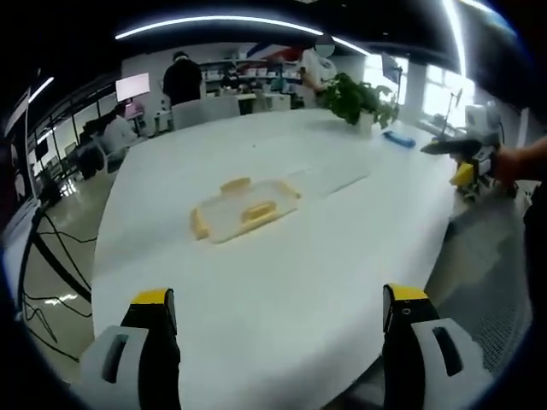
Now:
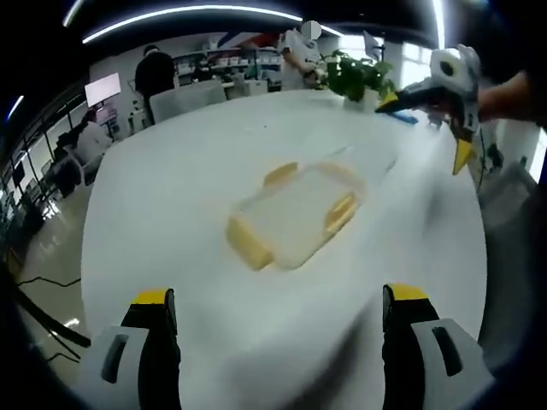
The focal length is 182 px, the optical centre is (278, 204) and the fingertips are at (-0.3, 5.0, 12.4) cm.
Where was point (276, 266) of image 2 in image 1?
[208, 240]
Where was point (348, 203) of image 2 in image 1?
[267, 208]
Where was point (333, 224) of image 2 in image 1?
[250, 220]
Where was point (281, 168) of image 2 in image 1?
[234, 181]
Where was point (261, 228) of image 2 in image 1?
[210, 218]
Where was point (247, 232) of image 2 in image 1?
[198, 218]
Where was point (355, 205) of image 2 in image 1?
[277, 211]
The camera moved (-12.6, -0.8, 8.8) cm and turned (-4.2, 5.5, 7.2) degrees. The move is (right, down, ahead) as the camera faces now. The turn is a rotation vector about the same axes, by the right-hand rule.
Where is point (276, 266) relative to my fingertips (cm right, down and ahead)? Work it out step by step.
In image 1: (208, 240)
Lens distortion: too large to triangulate
Depth ≈ 16.8 cm
Right of the camera ≈ -0.2 cm
Down from the camera ≈ 6.0 cm
From the fingertips = (right, down, depth) - fingertips = (-0.2, 6.0, 16.8) - (-0.3, 5.0, 12.4) = (0.1, 1.0, 4.4) cm
Is that point where the fingertips would close? no
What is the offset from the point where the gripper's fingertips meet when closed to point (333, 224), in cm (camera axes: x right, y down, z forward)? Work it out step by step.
In image 1: (250, 220)
Lens distortion: small
With the camera's turn undone = (250, 220) rotated by (4.2, -5.5, -7.2) degrees = (233, 211)
Disparity in x = 233 - 333 = -100 px
Pixels from centre = 233 - 278 = -45 px
Depth = (focal length · move right - pixels from centre · move ahead) / disparity = (182 · (-12.6) - (-45) · 8.8) / (-100) = (-2293.2 - (-396)) / (-100) = -1897.2 / (-100) = 19.0 cm
Right of the camera ≈ 5.9 cm
Down from the camera ≈ 2.1 cm
From the fingertips = (right, down, depth) - fingertips = (5.9, 2.1, 19.0) - (-0.3, 5.0, 12.4) = (6.2, -2.9, 6.6) cm
Is that point where the fingertips would close? no
